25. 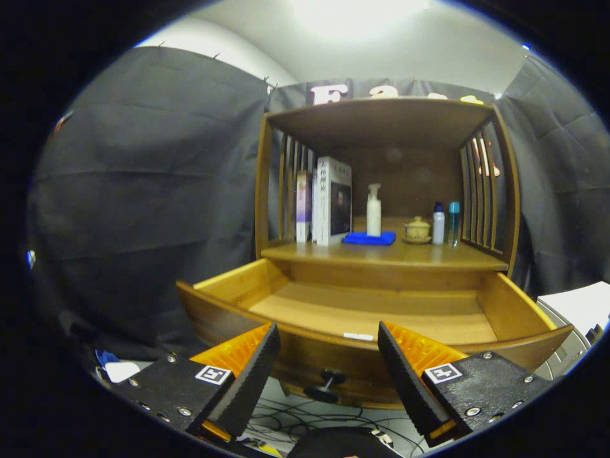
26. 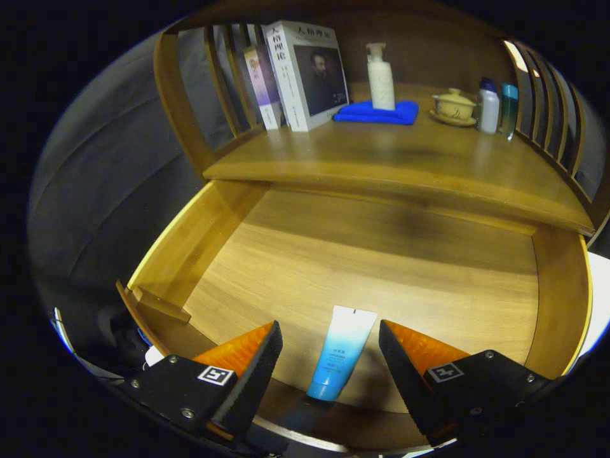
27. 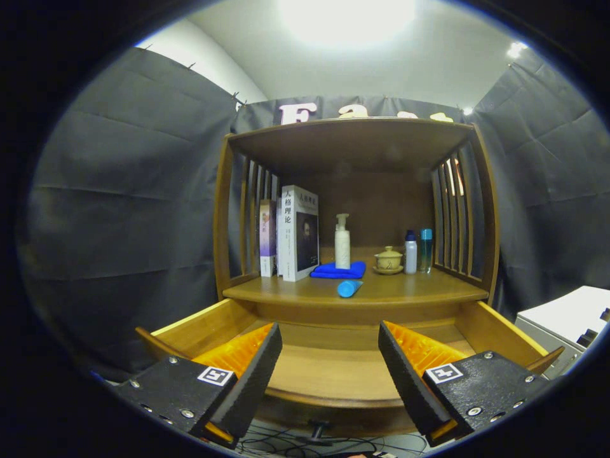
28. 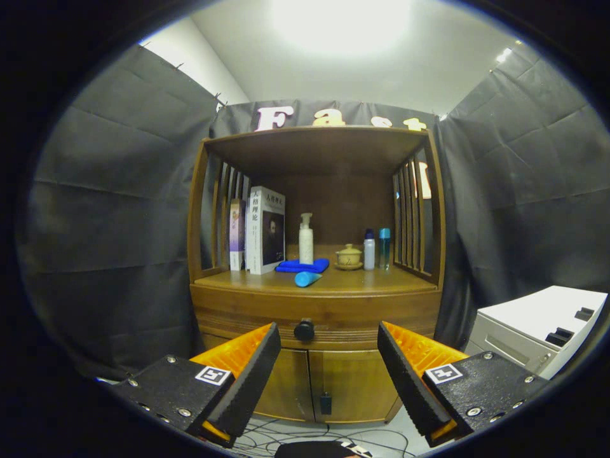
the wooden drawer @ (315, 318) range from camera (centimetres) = 35.1
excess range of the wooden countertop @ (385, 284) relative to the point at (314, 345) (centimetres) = 5.7
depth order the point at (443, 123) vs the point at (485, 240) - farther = point at (443, 123)
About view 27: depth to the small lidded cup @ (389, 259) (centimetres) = 50.8
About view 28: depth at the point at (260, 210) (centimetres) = 54.7
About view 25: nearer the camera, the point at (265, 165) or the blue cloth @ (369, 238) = point at (265, 165)
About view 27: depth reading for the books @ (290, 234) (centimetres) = 50.2
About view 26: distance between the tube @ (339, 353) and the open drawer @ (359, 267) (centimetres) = 11.8
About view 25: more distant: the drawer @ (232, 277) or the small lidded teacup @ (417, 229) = small lidded teacup
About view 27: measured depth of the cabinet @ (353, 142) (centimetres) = 44.1
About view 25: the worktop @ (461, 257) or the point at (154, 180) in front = worktop @ (461, 257)
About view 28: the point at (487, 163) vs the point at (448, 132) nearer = point at (487, 163)
